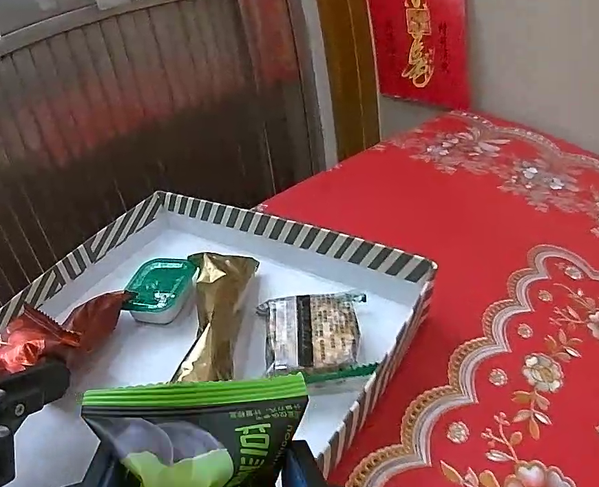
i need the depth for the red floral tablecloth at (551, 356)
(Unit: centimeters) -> 22 centimeters
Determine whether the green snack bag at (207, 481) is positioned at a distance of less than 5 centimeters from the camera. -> no
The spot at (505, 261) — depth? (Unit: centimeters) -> 29 centimeters
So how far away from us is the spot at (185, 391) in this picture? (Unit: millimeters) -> 101 millimeters
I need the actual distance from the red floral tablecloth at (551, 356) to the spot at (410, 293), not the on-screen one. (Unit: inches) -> 4 inches
